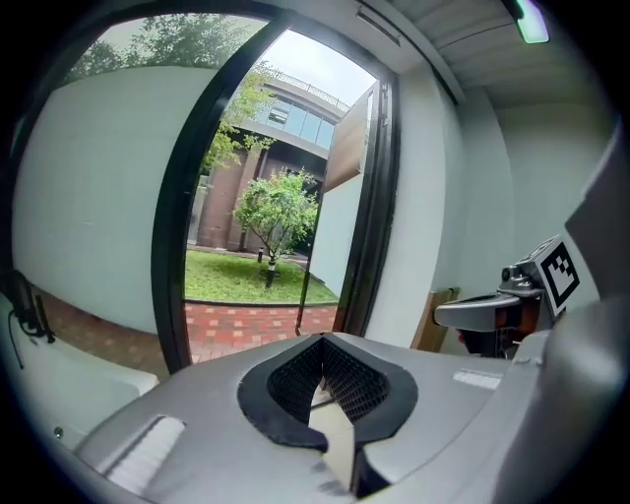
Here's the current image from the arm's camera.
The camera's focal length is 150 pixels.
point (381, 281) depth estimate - 0.77 m
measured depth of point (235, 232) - 6.01 m
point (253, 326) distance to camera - 1.59 m
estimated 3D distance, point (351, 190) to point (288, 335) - 1.64 m
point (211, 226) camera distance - 5.69 m
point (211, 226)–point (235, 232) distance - 1.18 m
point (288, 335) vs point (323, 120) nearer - point (288, 335)
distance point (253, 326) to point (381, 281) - 1.57 m
